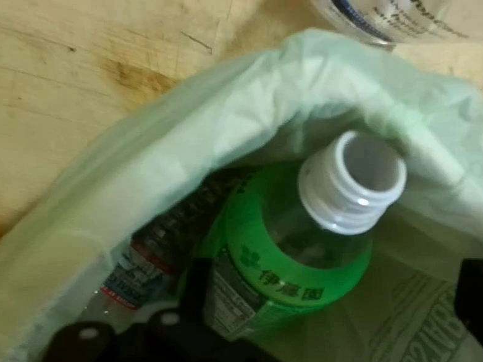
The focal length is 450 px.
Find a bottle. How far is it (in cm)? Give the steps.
Position in the image: (287, 241)
Opposite edges: (272, 165), (330, 303)
Size in pixels = √((330 − 272)² + (303 − 165)²) = 150 px
Actual size ≈ 5.9 cm
Distance from the camera = focal length × actual size / size in pixels = 450 × 5.9 / 150 = 17.7 cm
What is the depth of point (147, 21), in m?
0.301
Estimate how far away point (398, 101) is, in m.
0.144
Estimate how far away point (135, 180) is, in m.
0.128
